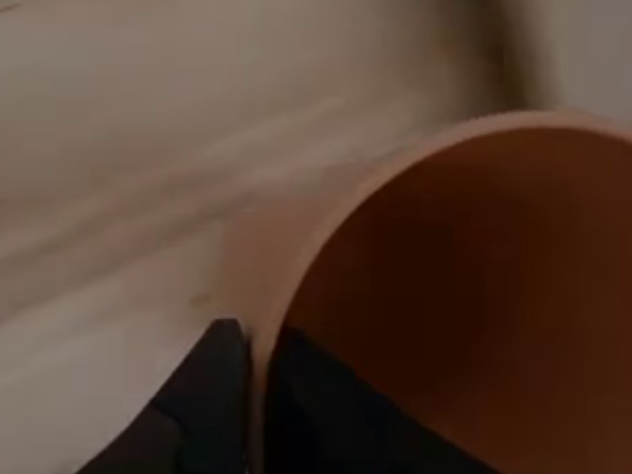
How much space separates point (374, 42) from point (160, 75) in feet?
0.259

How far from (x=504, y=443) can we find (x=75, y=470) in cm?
13.4

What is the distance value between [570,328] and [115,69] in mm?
143

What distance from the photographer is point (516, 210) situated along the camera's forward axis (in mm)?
149

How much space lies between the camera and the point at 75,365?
203 mm

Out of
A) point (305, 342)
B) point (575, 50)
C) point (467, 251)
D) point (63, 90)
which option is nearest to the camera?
point (305, 342)

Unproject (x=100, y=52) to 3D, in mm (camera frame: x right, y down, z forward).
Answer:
(-66, -57, 198)

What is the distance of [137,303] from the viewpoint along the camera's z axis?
0.691 ft

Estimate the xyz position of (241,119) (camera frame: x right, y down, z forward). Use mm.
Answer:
(-25, -39, 222)

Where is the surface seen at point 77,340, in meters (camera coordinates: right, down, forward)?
(-0.075, 0.033, 0.203)

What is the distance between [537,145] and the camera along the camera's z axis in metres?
0.118

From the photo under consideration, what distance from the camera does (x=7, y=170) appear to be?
0.616 ft

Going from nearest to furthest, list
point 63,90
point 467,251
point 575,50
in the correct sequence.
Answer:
point 467,251 → point 63,90 → point 575,50

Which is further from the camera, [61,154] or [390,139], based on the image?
[390,139]

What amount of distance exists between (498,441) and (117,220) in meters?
0.124

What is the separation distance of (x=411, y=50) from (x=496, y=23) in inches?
1.58

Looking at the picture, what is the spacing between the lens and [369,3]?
24.2cm

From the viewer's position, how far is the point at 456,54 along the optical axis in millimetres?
262

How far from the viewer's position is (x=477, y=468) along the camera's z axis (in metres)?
0.065

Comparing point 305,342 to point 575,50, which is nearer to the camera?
point 305,342

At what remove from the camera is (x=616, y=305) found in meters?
0.142

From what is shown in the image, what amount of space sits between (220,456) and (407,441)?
0.062 feet

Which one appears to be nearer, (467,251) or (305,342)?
(305,342)
